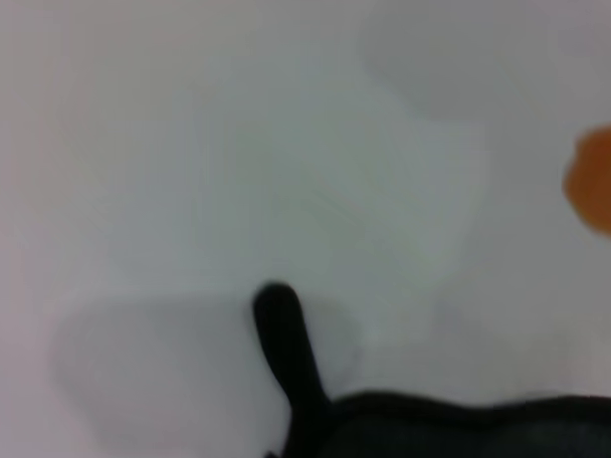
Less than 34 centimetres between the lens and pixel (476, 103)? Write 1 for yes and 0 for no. 1
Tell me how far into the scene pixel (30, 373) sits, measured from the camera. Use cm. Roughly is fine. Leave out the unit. 21
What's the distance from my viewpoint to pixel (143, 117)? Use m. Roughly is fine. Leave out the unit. 0.25
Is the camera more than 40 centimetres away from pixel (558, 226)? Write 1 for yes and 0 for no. 0
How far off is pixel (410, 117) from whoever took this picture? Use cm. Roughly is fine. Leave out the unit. 25
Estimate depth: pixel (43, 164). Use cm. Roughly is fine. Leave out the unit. 24
